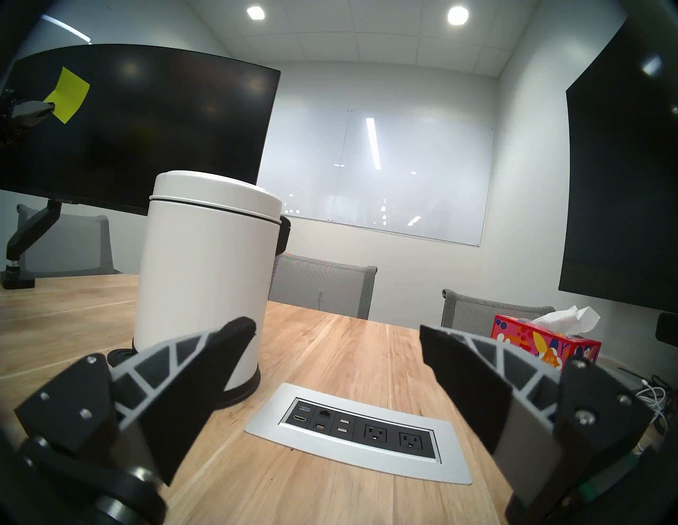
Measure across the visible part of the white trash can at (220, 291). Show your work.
True span ≈ 15.4 cm
Edges: (138, 279), (267, 298)
Span in the image = sqrt((267 - 138)^2 + (298 - 279)^2) = 130 px
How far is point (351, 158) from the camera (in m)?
2.62
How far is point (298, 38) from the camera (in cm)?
239.4
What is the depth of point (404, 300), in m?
2.49
